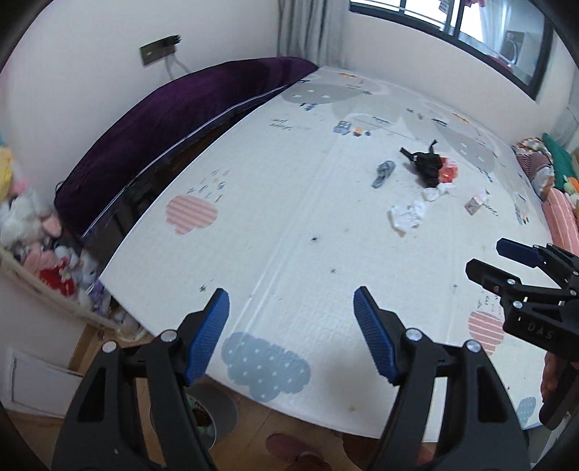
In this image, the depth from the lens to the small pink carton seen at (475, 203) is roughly 48.5 cm.
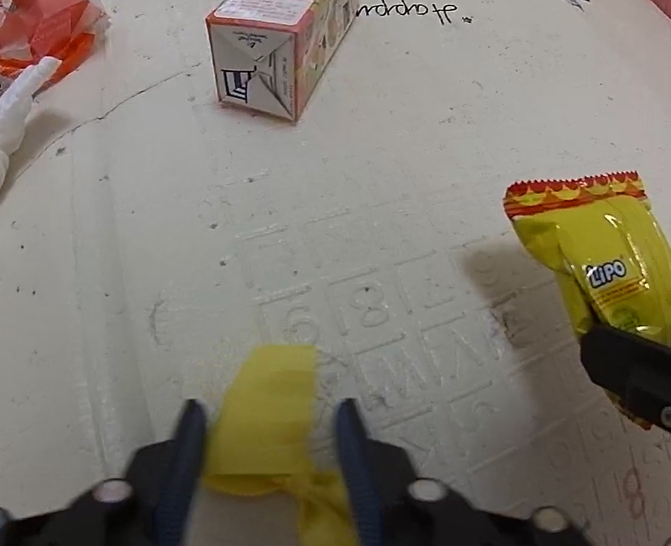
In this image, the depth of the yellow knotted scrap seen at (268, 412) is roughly 11.0 cm.
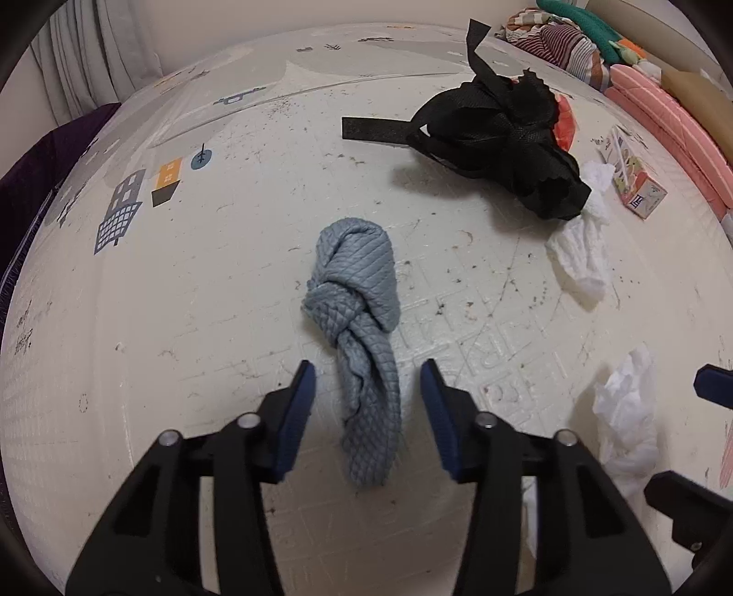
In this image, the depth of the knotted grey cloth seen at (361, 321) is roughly 10.7 cm.
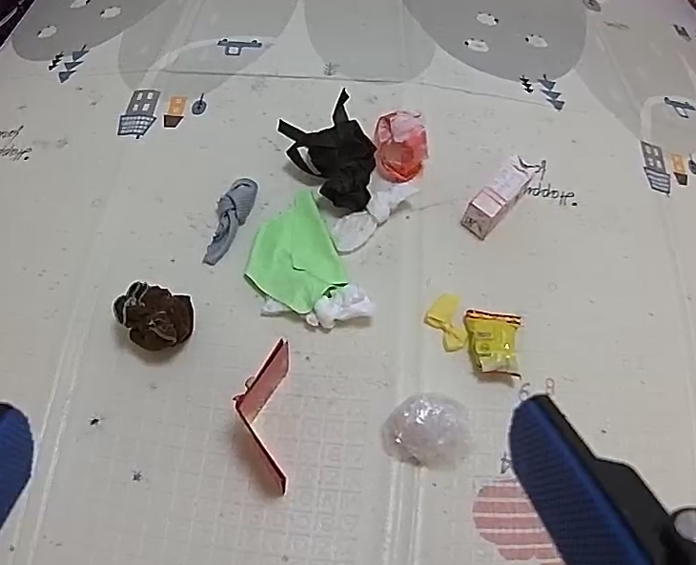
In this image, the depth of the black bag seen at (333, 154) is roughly 72.0 cm.
